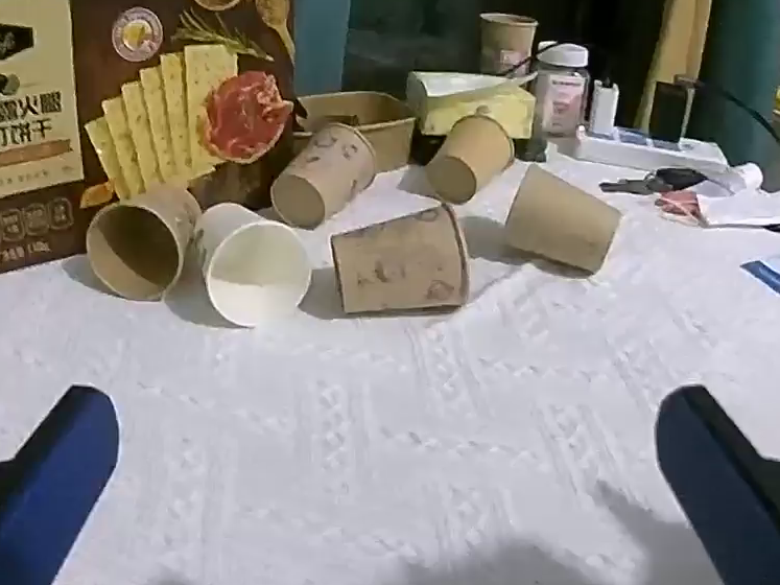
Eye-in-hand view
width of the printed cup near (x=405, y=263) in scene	6.1 centimetres
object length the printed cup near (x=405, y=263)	8.6 centimetres
